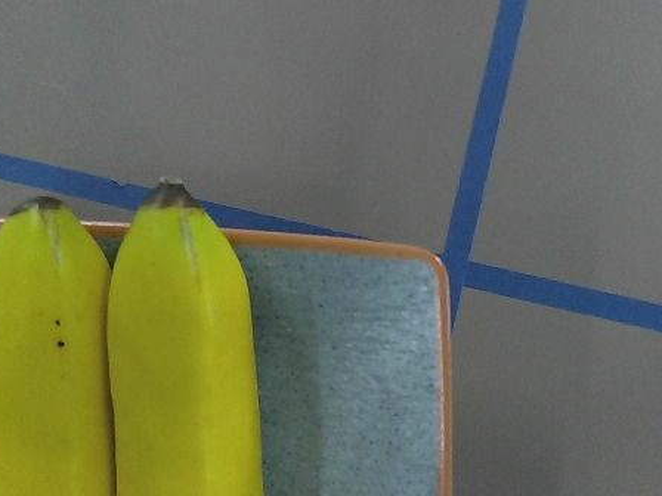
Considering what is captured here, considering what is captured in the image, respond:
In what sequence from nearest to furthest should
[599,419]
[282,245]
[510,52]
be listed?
[282,245] → [599,419] → [510,52]

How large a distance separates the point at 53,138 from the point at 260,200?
0.087 m

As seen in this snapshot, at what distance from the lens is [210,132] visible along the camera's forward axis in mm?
275

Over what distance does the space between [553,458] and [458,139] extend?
0.125 metres

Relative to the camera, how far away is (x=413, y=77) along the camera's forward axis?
27.3cm

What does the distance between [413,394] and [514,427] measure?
7.4cm

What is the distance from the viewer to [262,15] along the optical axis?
282 millimetres

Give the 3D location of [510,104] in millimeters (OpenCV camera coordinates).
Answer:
(70, -56, 269)

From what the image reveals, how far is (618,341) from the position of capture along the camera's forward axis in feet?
0.823

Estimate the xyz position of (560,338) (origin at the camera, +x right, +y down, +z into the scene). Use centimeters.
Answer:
(8.6, 3.4, 25.3)

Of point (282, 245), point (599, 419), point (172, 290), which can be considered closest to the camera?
point (172, 290)

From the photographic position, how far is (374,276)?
198 millimetres

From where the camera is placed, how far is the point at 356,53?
27.6 cm

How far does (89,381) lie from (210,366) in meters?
0.034

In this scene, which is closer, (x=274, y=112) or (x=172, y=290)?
(x=172, y=290)

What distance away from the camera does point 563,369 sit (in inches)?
9.86

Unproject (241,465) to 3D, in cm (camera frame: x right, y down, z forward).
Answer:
(-2.5, 6.1, 18.9)

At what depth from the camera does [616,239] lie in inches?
10.12

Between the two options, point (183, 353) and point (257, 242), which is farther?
point (257, 242)

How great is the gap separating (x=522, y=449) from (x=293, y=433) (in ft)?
0.305

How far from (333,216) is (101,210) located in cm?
9.1

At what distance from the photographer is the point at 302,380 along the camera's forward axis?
0.672 ft

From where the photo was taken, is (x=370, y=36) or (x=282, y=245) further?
(x=370, y=36)
